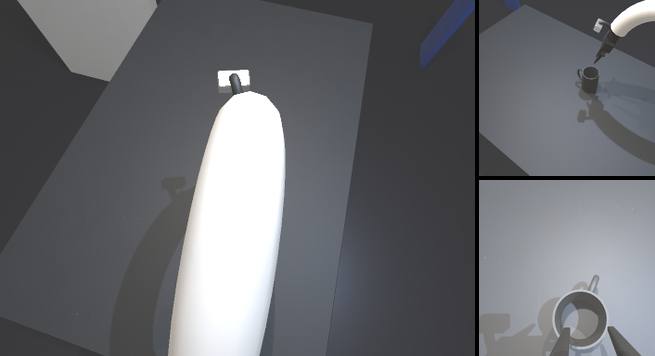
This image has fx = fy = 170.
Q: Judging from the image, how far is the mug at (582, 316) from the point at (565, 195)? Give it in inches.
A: Straight line: 11.1 inches.
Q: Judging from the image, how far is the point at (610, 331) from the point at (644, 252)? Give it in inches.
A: Straight line: 10.4 inches.
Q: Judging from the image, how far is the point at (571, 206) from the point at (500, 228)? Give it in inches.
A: Straight line: 6.6 inches.
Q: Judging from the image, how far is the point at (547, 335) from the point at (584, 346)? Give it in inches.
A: Straight line: 4.8 inches.
